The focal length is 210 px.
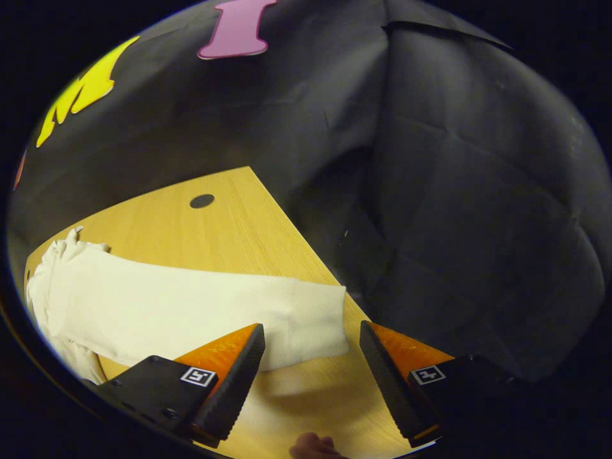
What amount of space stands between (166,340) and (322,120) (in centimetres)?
62.1

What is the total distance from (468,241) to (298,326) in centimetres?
42.1

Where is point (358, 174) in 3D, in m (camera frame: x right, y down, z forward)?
(0.170, -0.203, 0.633)

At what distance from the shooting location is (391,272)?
1.955ft

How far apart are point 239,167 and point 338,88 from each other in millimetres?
380

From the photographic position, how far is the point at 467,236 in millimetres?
357

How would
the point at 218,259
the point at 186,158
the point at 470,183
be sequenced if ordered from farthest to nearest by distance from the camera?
the point at 186,158 > the point at 470,183 > the point at 218,259

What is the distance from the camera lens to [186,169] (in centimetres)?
46.3

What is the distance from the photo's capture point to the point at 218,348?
9.6 cm

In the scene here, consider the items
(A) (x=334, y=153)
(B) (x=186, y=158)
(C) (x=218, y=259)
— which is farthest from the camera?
(A) (x=334, y=153)

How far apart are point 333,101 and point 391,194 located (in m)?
0.340

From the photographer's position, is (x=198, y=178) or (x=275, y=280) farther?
(x=198, y=178)

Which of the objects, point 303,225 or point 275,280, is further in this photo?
point 303,225

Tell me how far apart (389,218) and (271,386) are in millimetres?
543

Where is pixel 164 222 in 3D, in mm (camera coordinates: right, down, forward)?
(-276, -17, 332)

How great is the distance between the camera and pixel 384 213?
0.569 m

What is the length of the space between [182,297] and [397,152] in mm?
570

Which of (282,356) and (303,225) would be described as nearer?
(282,356)

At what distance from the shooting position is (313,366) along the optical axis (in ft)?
0.505

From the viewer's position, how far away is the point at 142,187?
421 mm

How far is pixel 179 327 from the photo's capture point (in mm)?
170

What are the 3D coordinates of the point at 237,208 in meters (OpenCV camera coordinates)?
(-0.131, -0.046, 0.374)

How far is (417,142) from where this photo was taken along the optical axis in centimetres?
40.5
